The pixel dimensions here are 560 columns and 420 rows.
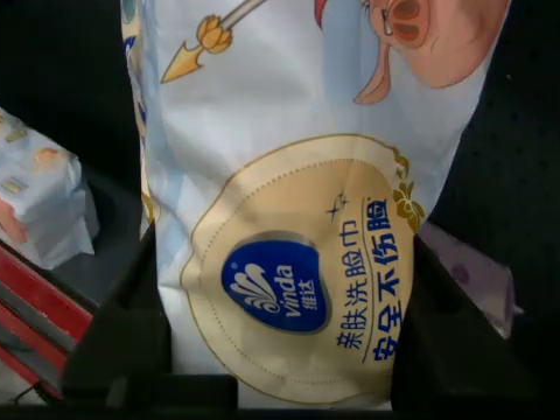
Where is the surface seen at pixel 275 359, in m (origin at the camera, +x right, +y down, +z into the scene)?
(-0.001, 0.030, 0.075)

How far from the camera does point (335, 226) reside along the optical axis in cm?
7.0

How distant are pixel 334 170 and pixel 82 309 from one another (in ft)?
1.174

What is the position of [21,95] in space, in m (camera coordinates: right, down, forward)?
(-0.340, -0.152, 0.466)

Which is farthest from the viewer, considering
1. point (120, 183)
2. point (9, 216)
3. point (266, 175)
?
point (120, 183)

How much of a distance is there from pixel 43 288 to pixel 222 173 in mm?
372

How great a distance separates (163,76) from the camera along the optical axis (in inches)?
2.50

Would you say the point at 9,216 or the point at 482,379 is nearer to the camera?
the point at 482,379

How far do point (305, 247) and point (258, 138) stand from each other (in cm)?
2.1

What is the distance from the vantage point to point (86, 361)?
2.57 inches

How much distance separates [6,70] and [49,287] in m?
0.325

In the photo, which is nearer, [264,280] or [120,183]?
[264,280]

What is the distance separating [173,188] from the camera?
0.071 metres

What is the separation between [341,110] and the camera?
0.065m

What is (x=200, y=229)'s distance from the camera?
6.8 centimetres

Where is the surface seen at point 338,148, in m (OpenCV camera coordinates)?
(0.010, -0.011, 0.067)

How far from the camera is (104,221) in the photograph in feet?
1.332

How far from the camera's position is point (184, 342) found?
74 millimetres

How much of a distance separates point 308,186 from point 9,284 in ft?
1.368

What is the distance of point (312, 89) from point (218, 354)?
2.06 inches

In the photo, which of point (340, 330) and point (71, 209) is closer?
point (340, 330)

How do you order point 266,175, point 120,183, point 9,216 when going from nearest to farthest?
1. point 266,175
2. point 9,216
3. point 120,183

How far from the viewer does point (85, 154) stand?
0.444m
